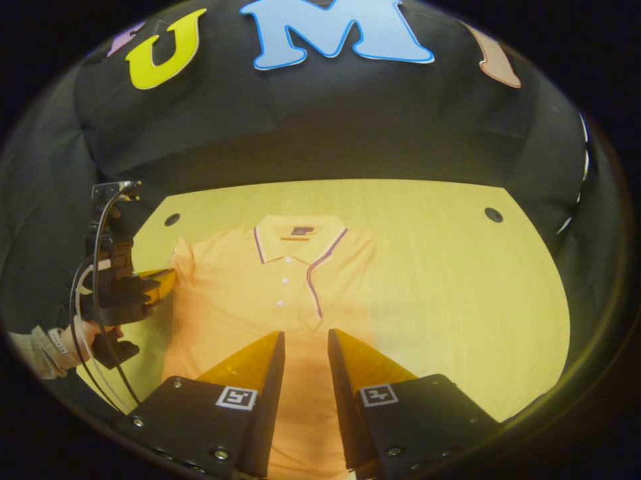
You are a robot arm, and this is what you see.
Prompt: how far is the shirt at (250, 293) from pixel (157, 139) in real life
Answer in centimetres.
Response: 59.2 centimetres

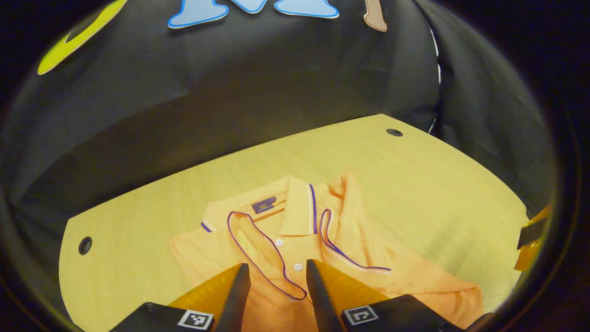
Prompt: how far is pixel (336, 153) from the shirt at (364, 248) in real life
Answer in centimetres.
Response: 27.6 centimetres

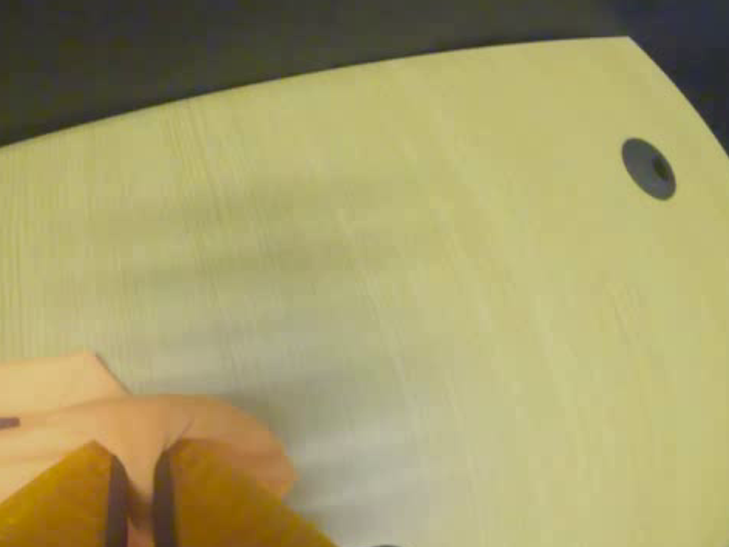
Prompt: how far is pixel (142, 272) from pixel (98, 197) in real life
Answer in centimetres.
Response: 7.0 centimetres

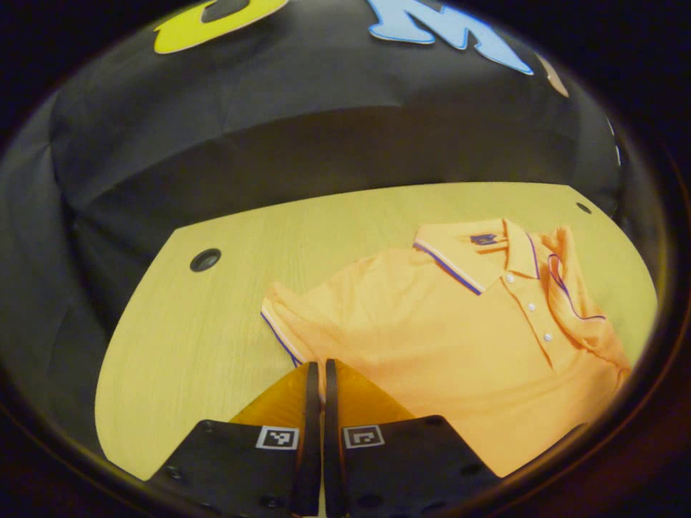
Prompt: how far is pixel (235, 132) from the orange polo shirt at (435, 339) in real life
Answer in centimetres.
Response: 46.0 centimetres

